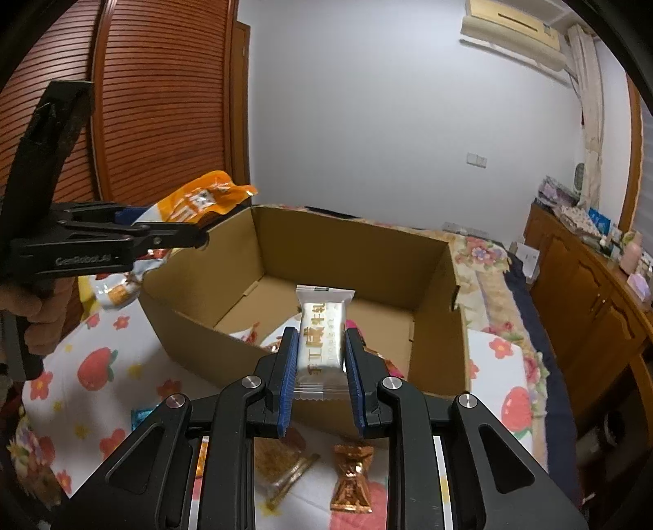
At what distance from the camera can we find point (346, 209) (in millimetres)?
2166

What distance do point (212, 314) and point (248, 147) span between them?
2239mm

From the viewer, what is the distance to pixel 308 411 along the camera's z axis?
0.631ft

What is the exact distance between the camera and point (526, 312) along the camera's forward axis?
28.78 inches

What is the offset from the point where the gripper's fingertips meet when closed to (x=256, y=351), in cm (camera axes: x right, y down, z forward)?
(-4.4, 1.8, 2.9)

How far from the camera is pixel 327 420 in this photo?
0.190m

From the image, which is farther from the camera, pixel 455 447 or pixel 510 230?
pixel 510 230

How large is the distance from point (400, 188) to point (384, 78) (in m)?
0.924

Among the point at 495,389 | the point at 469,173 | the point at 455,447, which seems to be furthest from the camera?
the point at 469,173

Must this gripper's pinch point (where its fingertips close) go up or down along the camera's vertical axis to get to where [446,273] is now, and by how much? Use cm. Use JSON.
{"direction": "up", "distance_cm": 3.2}

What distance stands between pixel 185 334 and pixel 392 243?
0.275 metres

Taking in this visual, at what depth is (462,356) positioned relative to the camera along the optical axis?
0.502 ft

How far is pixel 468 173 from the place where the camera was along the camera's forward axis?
1632 millimetres

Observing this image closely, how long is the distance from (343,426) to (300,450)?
0.046m

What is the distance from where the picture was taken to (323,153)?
1.960m

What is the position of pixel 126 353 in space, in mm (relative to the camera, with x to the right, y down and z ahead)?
(-275, 119, 264)

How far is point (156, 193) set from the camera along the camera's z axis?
2.584 feet

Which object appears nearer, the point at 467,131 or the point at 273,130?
the point at 467,131

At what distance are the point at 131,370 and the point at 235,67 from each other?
1.364 metres

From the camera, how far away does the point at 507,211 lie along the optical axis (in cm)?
163.9

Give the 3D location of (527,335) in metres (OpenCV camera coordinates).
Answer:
(0.722, 0.228, 0.629)

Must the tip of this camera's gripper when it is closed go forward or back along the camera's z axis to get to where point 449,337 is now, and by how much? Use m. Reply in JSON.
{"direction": "forward", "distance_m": 0.064}

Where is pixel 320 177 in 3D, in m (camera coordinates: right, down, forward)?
(0.007, -0.802, 2.085)

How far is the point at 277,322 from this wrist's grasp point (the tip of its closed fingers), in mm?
229

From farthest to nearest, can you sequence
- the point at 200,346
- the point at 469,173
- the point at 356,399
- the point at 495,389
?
the point at 469,173 → the point at 495,389 → the point at 200,346 → the point at 356,399

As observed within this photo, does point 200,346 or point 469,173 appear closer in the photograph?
point 200,346

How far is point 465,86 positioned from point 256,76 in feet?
5.772
